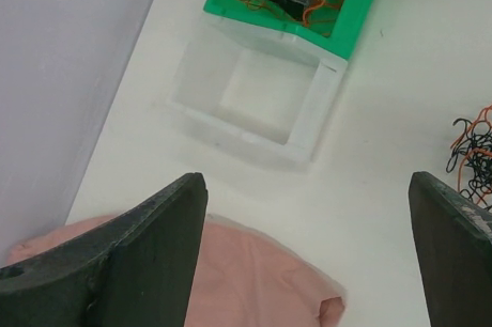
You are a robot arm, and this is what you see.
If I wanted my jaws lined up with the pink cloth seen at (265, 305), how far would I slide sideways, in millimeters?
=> Left by 45 millimeters
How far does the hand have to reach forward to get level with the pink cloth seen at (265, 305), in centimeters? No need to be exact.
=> 8 centimeters
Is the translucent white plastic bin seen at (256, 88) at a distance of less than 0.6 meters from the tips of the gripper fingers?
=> Yes
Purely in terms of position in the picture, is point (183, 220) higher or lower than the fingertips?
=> Lower
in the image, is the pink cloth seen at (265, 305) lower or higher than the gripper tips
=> Lower
